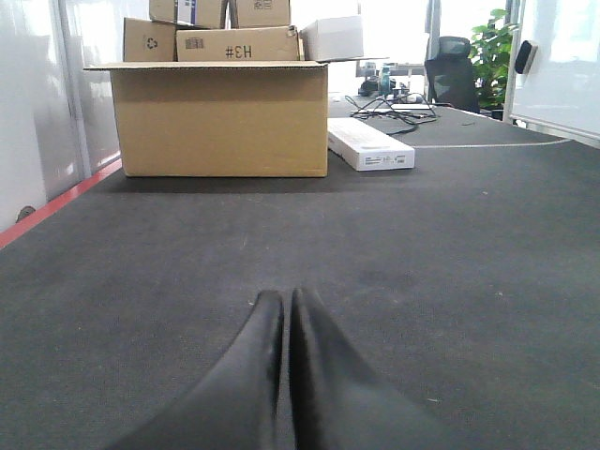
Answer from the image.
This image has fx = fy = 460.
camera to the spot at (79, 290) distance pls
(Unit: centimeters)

53.8 centimeters

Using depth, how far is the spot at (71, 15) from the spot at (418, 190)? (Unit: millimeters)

847 millimeters

